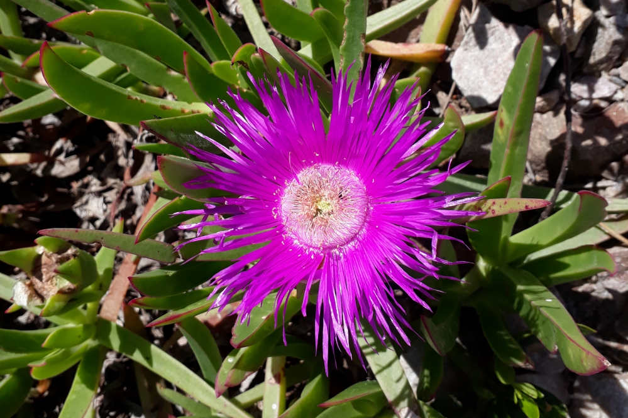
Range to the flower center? 20.2 centimeters
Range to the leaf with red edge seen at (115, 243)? 16.8 centimeters
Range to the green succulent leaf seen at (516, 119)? 16.9 centimeters
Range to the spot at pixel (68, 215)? 26.7 centimeters
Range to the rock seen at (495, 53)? 21.4 centimeters
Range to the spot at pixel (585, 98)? 21.0 centimeters
